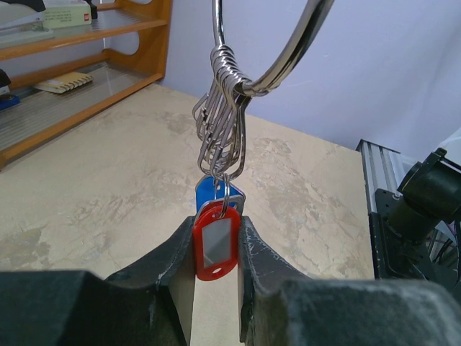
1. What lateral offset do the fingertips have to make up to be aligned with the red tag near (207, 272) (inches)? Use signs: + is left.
+0.2
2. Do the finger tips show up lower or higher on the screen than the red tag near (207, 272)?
higher
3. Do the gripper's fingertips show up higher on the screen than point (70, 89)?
no
